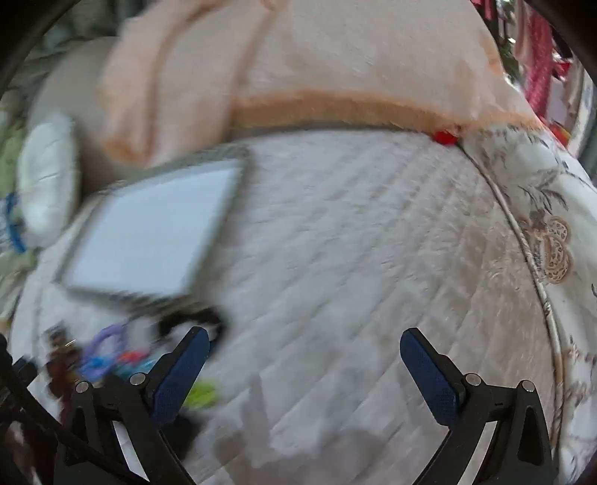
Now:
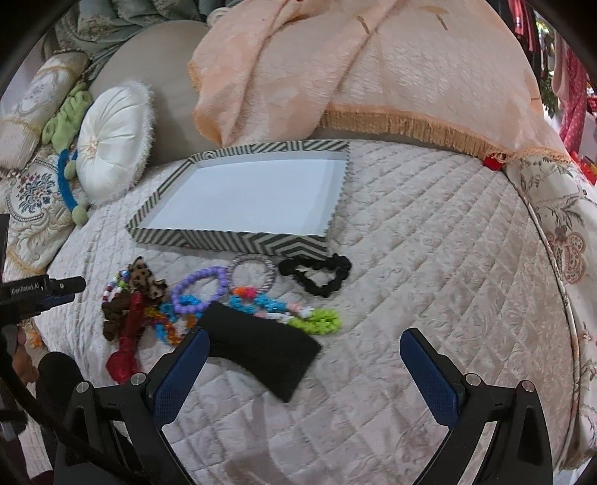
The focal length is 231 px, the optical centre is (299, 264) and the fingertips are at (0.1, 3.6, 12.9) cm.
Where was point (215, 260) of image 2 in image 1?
[115, 317]
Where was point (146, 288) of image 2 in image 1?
[63, 354]
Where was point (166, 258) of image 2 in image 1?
[84, 313]
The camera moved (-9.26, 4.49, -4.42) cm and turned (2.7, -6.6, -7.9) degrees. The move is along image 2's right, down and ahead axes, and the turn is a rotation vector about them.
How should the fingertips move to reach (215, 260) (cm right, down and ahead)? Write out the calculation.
Match in image 1: (115, 317)
Lens distortion: too large to triangulate
Depth ≈ 26.6 cm
Right of the camera ≈ -10.3 cm
Down from the camera ≈ -0.4 cm
Offset = (right, down, depth) − fingertips = (-10.3, -0.4, 26.6) − (0.1, 3.6, 12.9) = (-10.4, -4.0, 13.7) cm
Between the fingers? no
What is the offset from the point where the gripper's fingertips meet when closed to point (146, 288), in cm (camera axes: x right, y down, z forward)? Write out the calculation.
Match in image 1: (63, 354)
Lens distortion: too large to triangulate
Depth ≈ 20.9 cm
Right of the camera ≈ -16.6 cm
Down from the camera ≈ 2.6 cm
Offset = (right, down, depth) − fingertips = (-16.6, 2.6, 20.9) − (0.1, 3.6, 12.9) = (-16.7, -1.0, 8.0) cm
Between the fingers? no
